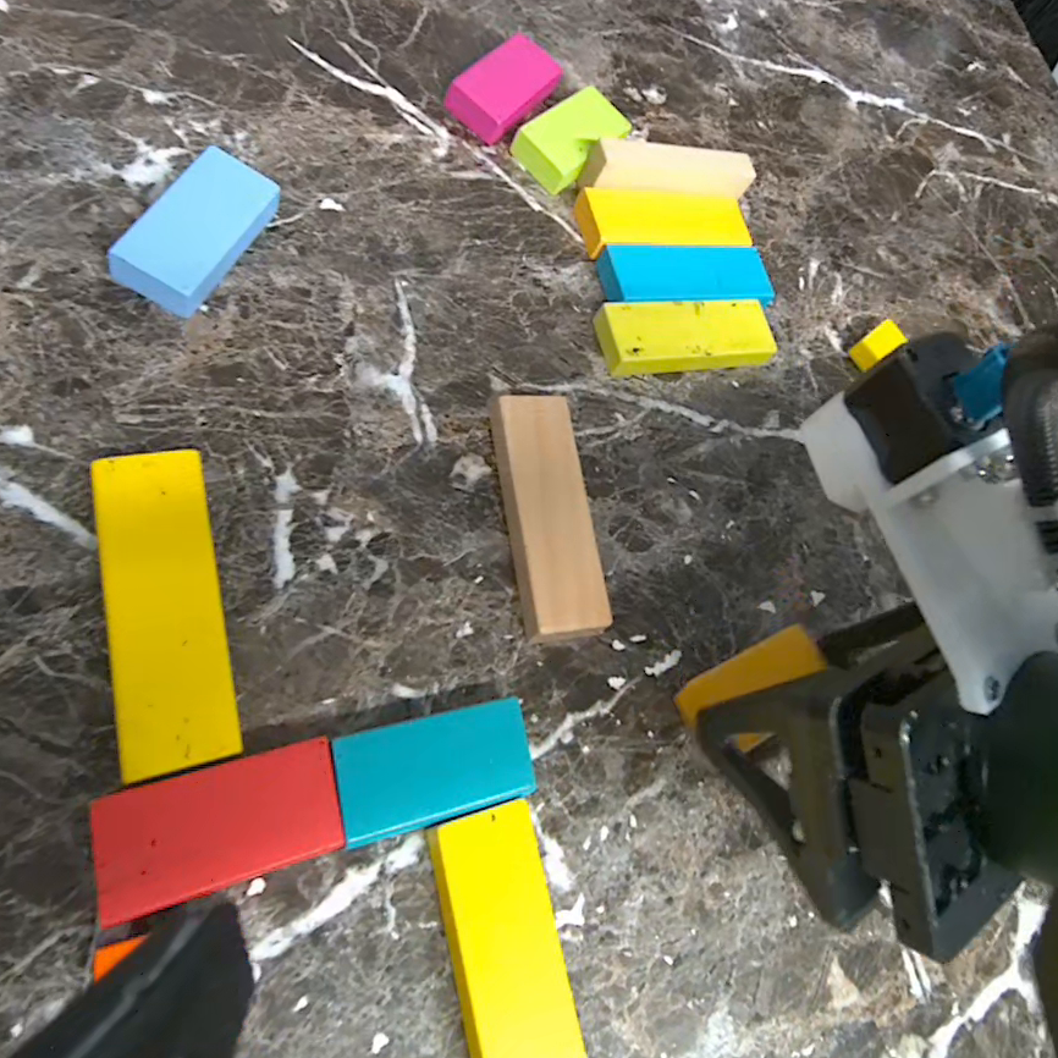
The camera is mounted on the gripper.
**Question:** Measure longest side of the teal block at 419,772. In mm, please. Tell me briefly.
**Answer:** Measured end to end, the teal block at 419,772 is approximately 58 mm.

**Question:** Please tell me the depth of the top yellow block at 175,726 as seen from the camera. In mm, please. Tell me briefly.
**Answer:** The top yellow block at 175,726 appears at a camera distance of 229 mm.

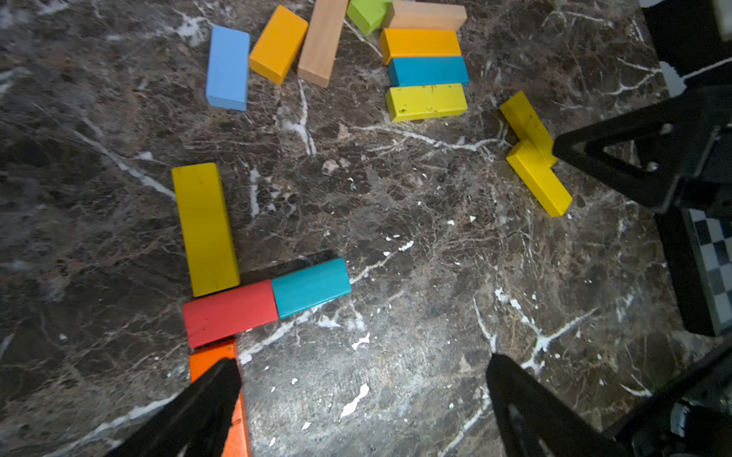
**Question:** Measure longest side of the long yellow block at 527,160. In mm, please. Tell me briefly.
**Answer:** Measured end to end, the long yellow block at 527,160 is approximately 96 mm.

**Question:** Please tell me the depth of the long yellow block at 527,160 as seen from the camera. In mm, please. Tell me briefly.
**Answer:** The long yellow block at 527,160 appears at a camera distance of 297 mm.

